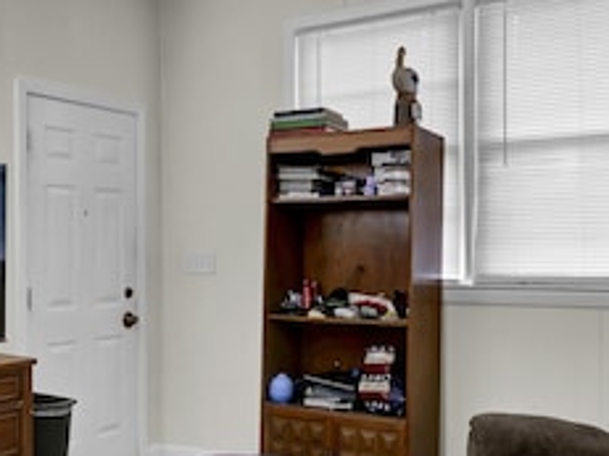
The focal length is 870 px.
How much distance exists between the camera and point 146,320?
4.97 m

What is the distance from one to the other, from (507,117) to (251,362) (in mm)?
1851

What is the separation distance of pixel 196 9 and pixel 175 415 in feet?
7.75

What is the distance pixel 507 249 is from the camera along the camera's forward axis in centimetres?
414

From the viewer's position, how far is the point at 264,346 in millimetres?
4202

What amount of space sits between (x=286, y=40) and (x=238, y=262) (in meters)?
1.22

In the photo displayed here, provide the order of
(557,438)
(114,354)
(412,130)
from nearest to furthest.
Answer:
(557,438) → (412,130) → (114,354)

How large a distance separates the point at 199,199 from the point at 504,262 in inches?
69.3

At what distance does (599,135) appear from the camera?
3.97 m

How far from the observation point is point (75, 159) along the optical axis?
452 cm

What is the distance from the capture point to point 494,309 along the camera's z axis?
13.5 ft

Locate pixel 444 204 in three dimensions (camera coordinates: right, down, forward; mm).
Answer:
(655, -109, 4278)

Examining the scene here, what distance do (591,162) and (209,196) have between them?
2.02m

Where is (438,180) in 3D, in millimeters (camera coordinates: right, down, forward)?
(615, -218, 4179)

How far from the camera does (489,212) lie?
4190 mm

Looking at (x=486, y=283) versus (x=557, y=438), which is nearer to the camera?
(x=557, y=438)

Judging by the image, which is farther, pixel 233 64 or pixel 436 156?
pixel 233 64

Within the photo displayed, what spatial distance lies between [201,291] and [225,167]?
2.36 ft

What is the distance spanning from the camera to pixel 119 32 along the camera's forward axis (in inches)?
192

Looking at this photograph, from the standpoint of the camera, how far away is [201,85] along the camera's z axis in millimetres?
4992

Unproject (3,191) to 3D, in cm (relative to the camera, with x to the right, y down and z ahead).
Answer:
(-130, -16, 366)

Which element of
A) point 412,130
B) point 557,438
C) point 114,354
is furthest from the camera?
point 114,354

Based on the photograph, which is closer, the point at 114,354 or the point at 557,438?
the point at 557,438
